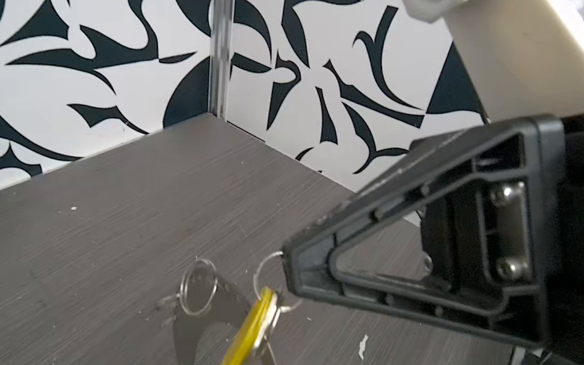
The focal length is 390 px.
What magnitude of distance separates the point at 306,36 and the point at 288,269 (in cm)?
71.9

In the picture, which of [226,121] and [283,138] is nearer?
[283,138]

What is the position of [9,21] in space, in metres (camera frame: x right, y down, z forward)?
(-0.407, -0.215, 0.551)

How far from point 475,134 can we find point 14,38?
2.179 ft

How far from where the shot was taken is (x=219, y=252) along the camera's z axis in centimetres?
55.9

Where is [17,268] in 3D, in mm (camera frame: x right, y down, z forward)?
(-351, 103, 470)

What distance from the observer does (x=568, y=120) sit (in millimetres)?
131

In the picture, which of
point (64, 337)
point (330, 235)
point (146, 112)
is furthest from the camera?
point (146, 112)

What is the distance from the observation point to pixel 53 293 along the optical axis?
453 millimetres

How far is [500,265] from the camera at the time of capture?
0.406 feet

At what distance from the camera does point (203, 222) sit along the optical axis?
607 millimetres

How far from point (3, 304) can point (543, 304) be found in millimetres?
524

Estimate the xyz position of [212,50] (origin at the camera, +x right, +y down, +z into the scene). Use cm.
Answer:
(-18.3, -27.9, 89.7)

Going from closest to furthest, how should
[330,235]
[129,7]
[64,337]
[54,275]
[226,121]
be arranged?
1. [330,235]
2. [64,337]
3. [54,275]
4. [129,7]
5. [226,121]

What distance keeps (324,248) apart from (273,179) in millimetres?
619

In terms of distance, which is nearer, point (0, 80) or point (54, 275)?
point (54, 275)

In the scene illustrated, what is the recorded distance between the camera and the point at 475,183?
0.412 feet

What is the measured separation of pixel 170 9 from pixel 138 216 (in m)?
0.41

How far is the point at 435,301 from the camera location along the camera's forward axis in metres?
0.12

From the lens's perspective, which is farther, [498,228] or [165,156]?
[165,156]

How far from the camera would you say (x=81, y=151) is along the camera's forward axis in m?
0.71

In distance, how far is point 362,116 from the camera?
763 millimetres

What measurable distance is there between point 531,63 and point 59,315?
492 millimetres
